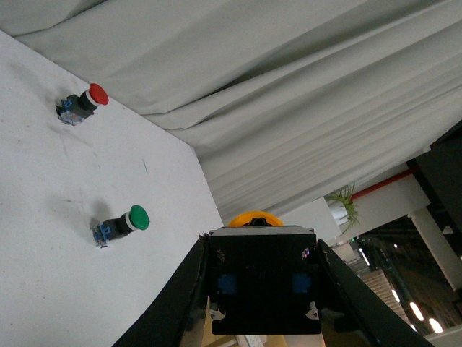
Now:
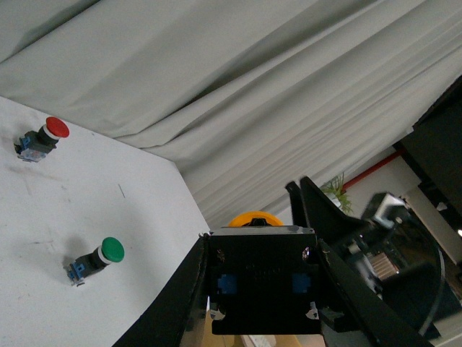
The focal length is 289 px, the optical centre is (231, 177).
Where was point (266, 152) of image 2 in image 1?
[283, 150]
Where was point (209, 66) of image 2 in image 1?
[246, 56]
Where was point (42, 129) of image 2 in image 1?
[84, 94]
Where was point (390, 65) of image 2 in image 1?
[419, 79]
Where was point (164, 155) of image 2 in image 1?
[186, 139]
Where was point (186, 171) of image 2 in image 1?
[204, 158]
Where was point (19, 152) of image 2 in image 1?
[60, 114]
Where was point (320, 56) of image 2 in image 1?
[354, 60]
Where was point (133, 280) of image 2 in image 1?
[149, 252]
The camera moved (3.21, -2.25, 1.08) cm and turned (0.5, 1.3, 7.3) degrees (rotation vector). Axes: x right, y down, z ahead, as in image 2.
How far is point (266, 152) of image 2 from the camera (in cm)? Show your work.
Match in image 1: (283, 150)
Lens distortion: small
With the camera's turn undone = (283, 150) rotated by (-0.5, -1.3, -7.3) degrees = (273, 147)
Disparity in x = 273 - 266 = 7 px, too small to triangulate
Depth ≈ 118.9 cm
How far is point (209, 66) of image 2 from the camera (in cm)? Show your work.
Match in image 1: (246, 56)
Lens distortion: small
With the camera's turn undone = (246, 56) rotated by (-0.5, -1.3, -7.3) degrees = (224, 58)
Disparity in x = 224 - 209 = 15 px
Pixels from centre = 224 - 231 = -7 px
Depth = (focal length × move right - pixels from centre × move ahead) / disparity = (289 × 3.21 - (-7) × 1.08) / 15 = (927.69 - (-7.56)) / 15 = 935.25 / 15 = 62.4 cm
